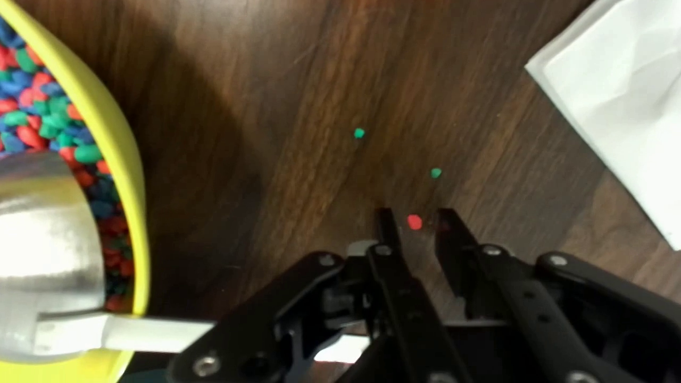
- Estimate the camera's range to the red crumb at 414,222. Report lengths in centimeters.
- approximately 17.7 centimeters
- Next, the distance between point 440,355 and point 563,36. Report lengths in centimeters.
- approximately 13.4 centimeters
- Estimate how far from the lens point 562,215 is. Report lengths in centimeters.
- approximately 17.8 centimeters
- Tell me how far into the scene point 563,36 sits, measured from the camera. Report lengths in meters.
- approximately 0.149 meters
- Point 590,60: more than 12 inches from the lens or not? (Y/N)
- N
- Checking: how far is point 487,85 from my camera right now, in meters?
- approximately 0.156 meters
